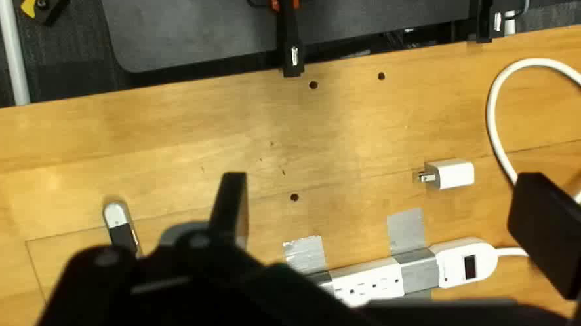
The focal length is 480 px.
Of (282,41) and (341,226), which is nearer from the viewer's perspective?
(282,41)

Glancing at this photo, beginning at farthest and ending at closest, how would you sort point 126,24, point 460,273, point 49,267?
point 460,273
point 49,267
point 126,24

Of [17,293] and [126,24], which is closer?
[126,24]

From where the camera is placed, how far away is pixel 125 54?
1.695ft

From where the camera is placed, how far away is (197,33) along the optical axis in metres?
0.522

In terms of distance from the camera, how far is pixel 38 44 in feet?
4.280

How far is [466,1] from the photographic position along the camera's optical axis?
0.553 metres

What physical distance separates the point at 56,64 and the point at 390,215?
3.608 ft

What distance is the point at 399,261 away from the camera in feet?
1.942

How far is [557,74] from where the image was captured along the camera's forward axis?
0.589 metres

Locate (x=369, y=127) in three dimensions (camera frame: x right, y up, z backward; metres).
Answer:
(0.093, 0.042, -0.567)

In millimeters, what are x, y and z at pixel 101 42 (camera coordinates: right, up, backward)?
(-513, 329, -1324)

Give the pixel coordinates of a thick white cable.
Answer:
(541, 63)

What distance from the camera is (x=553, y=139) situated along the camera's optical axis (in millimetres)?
604

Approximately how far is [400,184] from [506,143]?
0.474ft

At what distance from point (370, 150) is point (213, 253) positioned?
1.565 feet

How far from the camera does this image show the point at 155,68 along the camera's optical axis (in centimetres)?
52.3

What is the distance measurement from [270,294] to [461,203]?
559 millimetres
